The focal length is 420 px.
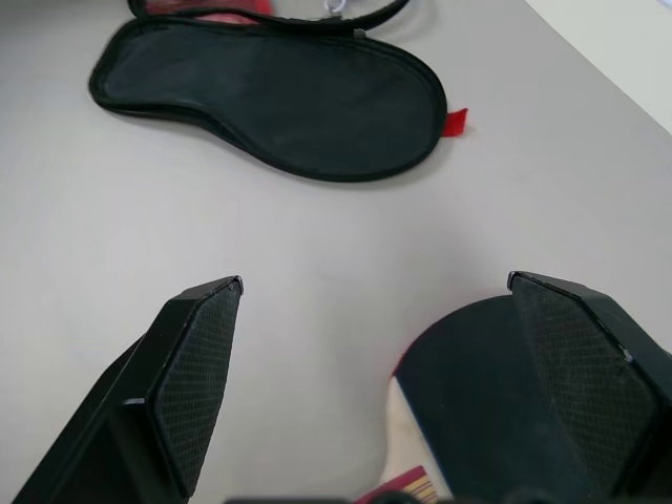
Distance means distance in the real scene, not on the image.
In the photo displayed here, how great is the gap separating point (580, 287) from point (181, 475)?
83mm

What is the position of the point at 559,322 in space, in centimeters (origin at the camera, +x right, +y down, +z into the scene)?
(4.6, 1.4, 8.3)

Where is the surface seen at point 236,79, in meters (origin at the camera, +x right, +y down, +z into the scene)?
(-0.071, -0.130, 0.310)

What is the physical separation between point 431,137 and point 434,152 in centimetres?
1.3

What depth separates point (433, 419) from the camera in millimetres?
197

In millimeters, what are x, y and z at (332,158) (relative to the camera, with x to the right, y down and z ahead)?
(1, -64, 282)

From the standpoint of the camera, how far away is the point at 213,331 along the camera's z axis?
8.5 cm

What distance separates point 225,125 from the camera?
282 millimetres

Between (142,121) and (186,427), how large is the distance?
0.271m

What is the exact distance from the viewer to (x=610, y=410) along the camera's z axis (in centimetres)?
6.7

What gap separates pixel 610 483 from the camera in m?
0.067

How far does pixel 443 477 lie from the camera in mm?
189

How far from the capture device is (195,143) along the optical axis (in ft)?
0.926

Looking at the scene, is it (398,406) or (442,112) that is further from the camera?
(442,112)

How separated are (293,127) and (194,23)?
13.8cm

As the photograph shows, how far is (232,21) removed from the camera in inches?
13.55

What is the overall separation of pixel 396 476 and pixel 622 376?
154 millimetres

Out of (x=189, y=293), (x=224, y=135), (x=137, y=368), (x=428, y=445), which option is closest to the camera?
(x=137, y=368)

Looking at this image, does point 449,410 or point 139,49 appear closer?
point 449,410

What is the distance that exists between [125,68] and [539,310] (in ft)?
1.082

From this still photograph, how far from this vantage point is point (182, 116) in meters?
0.288

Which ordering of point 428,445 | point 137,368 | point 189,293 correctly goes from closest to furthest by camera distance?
1. point 137,368
2. point 189,293
3. point 428,445

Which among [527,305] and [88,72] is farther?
[88,72]
